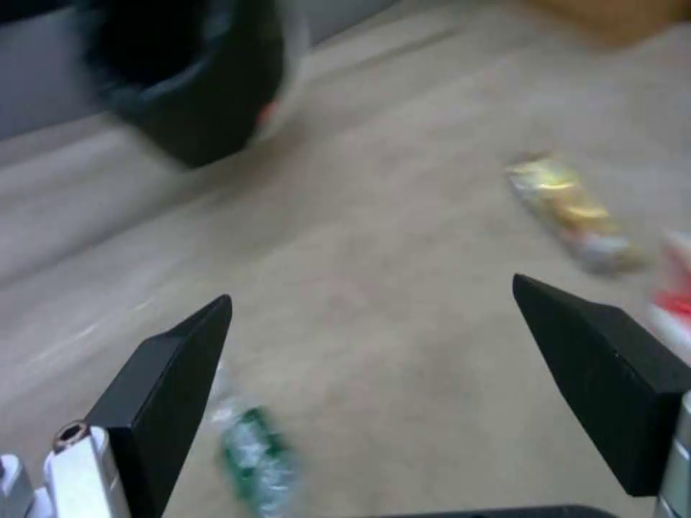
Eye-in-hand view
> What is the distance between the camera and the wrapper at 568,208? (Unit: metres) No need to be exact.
Around 0.55m
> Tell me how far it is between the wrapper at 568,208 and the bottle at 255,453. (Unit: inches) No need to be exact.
Around 21in
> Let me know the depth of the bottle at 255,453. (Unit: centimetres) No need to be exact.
Around 33cm
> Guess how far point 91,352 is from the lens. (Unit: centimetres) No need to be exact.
Around 48cm
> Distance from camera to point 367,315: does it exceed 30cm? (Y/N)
Y
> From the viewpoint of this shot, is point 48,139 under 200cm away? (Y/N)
Y
